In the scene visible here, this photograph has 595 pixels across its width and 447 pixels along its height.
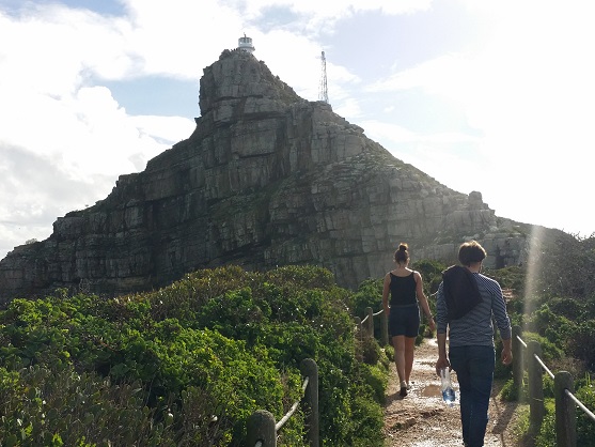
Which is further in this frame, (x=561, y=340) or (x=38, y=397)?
(x=561, y=340)

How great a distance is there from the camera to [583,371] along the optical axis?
11797mm

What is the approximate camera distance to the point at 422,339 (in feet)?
59.3

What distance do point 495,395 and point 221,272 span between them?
17.6 ft

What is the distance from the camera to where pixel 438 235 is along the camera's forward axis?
7159 cm

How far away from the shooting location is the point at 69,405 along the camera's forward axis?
12.7ft

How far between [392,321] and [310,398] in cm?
341

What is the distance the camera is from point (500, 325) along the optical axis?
673cm

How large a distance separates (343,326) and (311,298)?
770 mm

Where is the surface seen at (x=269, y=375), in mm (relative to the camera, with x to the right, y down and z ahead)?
(-260, 1424, 5952)

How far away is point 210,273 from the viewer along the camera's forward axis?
1212cm

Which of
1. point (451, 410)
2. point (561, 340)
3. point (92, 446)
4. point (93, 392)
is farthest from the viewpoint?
point (561, 340)

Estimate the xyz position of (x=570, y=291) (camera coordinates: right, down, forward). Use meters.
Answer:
(8.44, 2.10, 19.71)

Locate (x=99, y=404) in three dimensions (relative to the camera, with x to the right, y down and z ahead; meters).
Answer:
(-1.23, 1.12, 3.94)

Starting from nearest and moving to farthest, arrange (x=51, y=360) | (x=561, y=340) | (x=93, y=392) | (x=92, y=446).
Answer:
1. (x=92, y=446)
2. (x=93, y=392)
3. (x=51, y=360)
4. (x=561, y=340)

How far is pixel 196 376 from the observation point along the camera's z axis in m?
5.24

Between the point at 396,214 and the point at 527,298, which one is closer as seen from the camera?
the point at 527,298

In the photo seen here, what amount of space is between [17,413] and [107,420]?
552 millimetres

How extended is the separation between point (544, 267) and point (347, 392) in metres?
16.9

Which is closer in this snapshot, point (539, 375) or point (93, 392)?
point (93, 392)

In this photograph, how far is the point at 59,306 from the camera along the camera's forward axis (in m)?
7.34

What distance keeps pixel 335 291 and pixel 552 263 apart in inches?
456

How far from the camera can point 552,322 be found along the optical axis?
15.0 m
